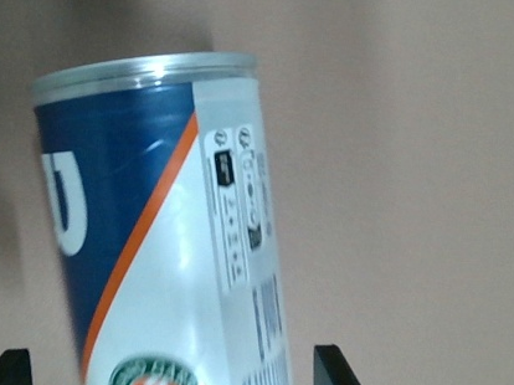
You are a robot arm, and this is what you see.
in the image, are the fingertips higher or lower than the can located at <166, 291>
Lower
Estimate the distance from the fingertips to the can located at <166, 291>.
Approximately 42 millimeters
